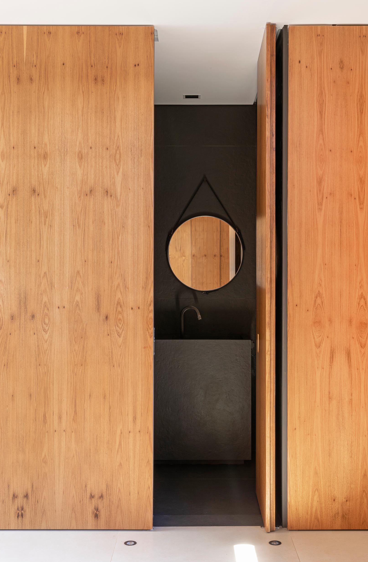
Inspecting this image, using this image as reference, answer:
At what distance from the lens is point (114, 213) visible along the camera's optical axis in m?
2.48

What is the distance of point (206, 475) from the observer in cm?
321

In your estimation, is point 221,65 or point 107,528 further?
point 221,65

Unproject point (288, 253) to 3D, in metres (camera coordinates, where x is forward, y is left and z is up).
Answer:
(2.47, -0.57, 0.15)

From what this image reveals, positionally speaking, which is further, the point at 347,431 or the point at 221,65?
the point at 221,65

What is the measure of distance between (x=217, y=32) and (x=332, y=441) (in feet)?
7.63

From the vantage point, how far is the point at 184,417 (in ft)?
10.9

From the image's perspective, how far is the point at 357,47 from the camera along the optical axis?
2456mm

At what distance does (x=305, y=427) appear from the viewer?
2455 millimetres

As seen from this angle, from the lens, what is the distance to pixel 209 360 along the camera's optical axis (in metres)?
3.32

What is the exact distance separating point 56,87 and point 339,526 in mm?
2833

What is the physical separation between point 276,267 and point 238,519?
1.45 meters

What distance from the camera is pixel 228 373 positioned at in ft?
10.9

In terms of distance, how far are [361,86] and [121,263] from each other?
162 cm

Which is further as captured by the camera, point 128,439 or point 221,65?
point 221,65

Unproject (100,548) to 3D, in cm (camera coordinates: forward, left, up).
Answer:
(229, 42, -135)

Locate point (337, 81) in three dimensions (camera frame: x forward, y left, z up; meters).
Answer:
(2.46, -0.83, 1.08)

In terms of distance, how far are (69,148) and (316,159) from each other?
1351 millimetres

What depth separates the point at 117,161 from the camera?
2474 millimetres

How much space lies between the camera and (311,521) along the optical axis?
245 centimetres

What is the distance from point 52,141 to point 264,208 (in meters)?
1.23
